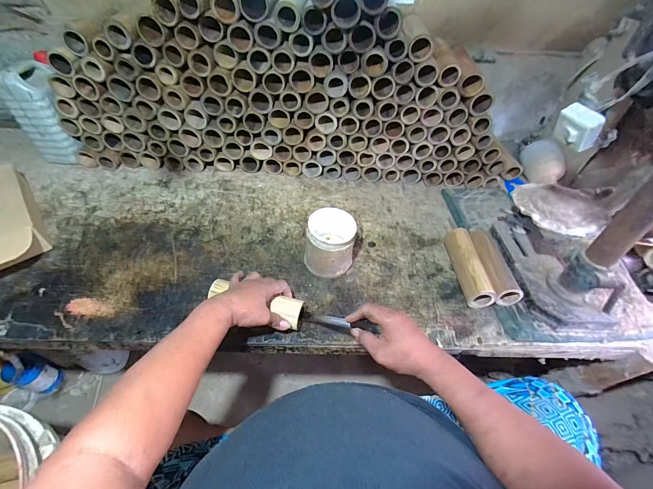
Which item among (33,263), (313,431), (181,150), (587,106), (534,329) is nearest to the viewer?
(313,431)

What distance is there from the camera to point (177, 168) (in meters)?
0.887

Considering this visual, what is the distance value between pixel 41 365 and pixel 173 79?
0.940 meters

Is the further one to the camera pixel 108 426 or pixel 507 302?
pixel 507 302

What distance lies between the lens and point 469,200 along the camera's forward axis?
2.856 ft

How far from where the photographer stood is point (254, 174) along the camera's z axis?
90.0 centimetres

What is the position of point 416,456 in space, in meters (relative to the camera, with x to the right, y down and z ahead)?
(0.088, 0.206, 0.301)

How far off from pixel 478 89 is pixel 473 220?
317 millimetres

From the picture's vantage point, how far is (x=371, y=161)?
868mm

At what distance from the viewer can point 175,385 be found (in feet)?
1.118

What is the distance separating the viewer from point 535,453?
33.2cm

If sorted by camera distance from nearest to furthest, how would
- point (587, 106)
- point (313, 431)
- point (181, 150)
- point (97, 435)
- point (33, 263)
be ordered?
1. point (97, 435)
2. point (313, 431)
3. point (587, 106)
4. point (33, 263)
5. point (181, 150)

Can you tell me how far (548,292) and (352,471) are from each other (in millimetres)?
545

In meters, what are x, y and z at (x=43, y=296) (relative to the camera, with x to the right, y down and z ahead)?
(-0.565, 0.103, 0.622)

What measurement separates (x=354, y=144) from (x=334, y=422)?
26.86 inches

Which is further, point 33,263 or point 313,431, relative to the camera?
point 33,263

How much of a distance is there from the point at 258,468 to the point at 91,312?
496 mm

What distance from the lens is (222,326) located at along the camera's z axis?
17.32 inches

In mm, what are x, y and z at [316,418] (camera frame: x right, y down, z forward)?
(-10, 189, 339)

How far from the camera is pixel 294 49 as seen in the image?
2.208 feet

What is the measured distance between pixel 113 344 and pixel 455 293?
67.5cm

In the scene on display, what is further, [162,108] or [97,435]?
[162,108]

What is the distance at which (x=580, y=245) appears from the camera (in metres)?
0.581
